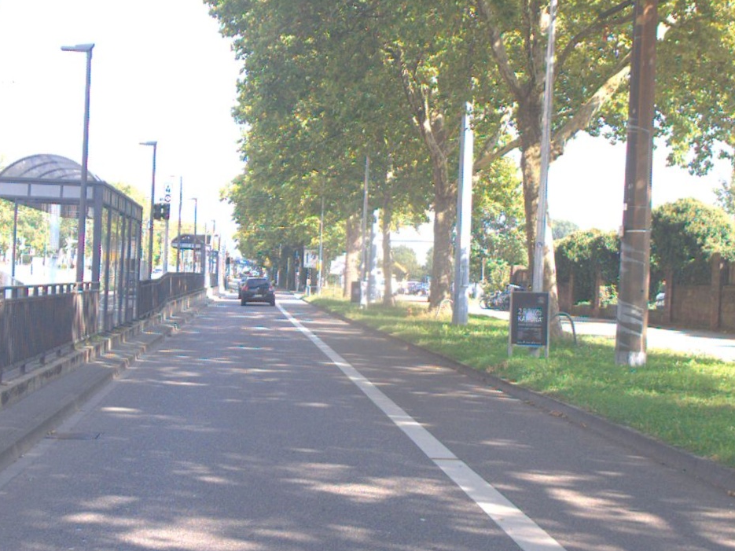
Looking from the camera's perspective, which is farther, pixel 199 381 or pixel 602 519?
pixel 199 381

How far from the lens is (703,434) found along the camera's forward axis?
11533mm

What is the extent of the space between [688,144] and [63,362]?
3207cm

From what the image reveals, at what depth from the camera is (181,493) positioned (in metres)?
9.01

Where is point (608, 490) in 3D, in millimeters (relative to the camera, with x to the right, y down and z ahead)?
(1753, 1494, 9520)

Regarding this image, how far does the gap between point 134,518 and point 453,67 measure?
29.1 metres

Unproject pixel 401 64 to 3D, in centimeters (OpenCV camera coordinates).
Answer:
(112, -677, 4279)

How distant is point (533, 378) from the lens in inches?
686

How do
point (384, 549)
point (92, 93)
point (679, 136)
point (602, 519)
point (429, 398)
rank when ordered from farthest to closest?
point (679, 136), point (92, 93), point (429, 398), point (602, 519), point (384, 549)

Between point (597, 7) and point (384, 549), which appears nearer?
point (384, 549)

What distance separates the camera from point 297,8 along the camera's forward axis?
29388 mm

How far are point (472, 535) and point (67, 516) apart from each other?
2.55m

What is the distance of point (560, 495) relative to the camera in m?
9.32

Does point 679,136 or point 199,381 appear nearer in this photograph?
point 199,381

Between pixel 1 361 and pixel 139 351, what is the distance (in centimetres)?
1065

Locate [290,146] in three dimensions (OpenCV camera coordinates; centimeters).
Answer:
(-363, -577, 5955)

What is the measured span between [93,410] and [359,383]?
5153 millimetres

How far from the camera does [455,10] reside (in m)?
36.5

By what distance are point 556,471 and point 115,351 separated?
13296 millimetres

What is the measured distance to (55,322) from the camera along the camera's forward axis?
1623 centimetres

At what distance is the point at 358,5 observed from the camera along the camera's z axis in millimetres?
33012

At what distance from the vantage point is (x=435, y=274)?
4487cm

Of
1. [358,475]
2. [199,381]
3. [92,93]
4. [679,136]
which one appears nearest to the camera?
[358,475]
